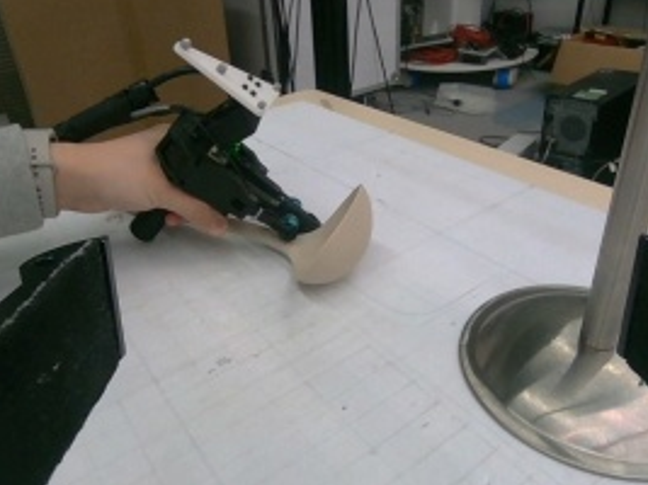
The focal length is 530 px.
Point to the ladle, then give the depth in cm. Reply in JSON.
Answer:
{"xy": [326, 241], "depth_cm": 37.9}

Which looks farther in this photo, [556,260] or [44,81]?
[44,81]

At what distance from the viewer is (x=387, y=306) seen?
36.4cm

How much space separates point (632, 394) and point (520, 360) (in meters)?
0.057

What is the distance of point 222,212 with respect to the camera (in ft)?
1.312

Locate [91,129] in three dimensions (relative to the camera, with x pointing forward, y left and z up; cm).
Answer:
(41.7, 18.7, 9.1)

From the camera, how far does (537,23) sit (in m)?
3.402

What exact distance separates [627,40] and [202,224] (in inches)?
114.22

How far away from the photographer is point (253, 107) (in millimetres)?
354

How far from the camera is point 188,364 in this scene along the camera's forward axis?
0.328 metres

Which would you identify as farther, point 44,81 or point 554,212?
point 44,81

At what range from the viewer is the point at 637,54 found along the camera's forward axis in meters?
2.304

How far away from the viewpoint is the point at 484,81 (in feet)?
10.045

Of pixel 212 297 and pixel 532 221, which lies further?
pixel 532 221

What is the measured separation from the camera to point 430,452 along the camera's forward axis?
0.265 m

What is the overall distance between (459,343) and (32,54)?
1879 millimetres

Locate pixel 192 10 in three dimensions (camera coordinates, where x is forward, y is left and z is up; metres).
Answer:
(1.913, 0.484, 0.854)

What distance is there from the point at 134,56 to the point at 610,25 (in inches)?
109.75
